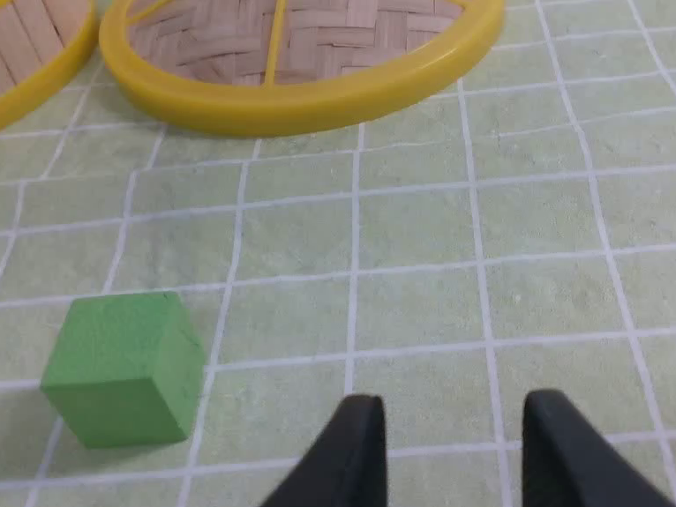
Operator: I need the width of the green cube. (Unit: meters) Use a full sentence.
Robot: The breadth of the green cube is about 0.050m.
